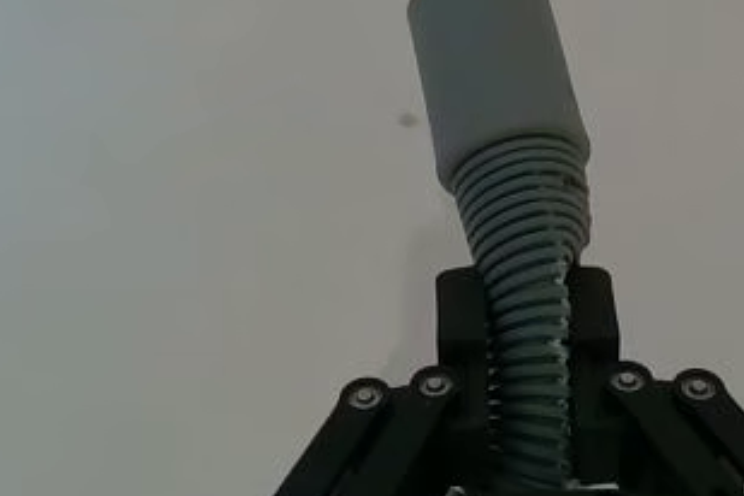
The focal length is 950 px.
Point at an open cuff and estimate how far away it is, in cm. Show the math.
Position in the image: (489, 68)
Endpoints: (419, 81), (563, 53)
Size in the image = √((563 − 419)² + (81 − 53)²) = 147 px
Physical size ≈ 2.7 cm
Distance from the camera = focal length × physical size ÷ size in the image = 950 × 2.7 ÷ 147 = 17.4 cm
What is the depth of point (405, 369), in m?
0.23
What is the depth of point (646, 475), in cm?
14.5
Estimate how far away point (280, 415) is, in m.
0.23
